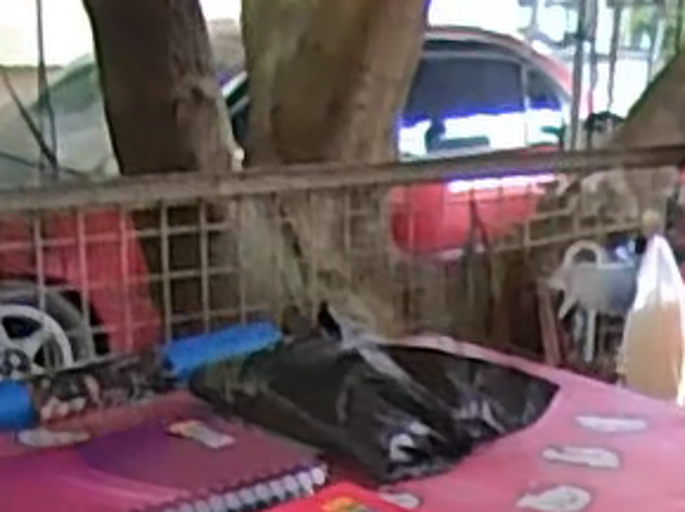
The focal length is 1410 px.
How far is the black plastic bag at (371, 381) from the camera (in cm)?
154.2
